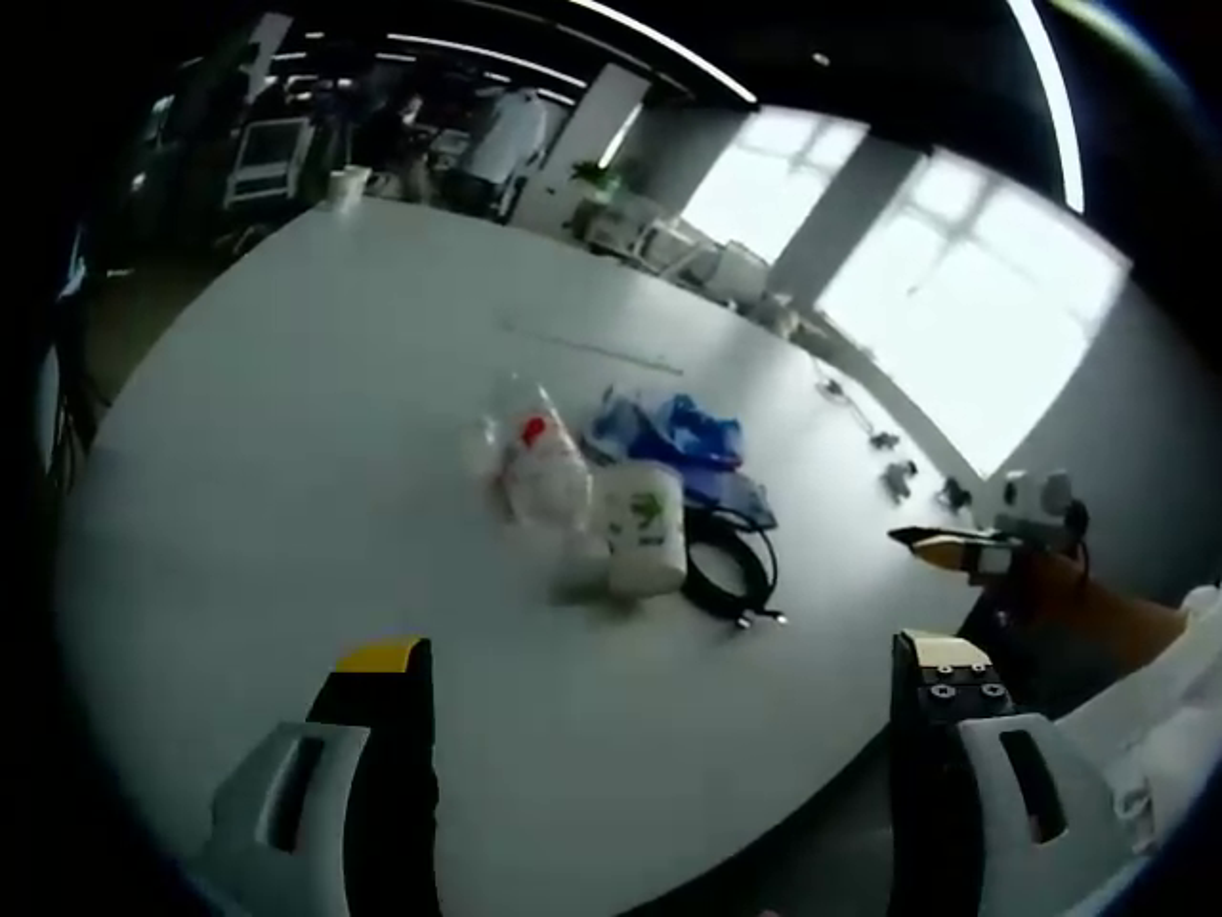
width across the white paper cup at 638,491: 5 centimeters
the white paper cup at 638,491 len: 10 centimeters
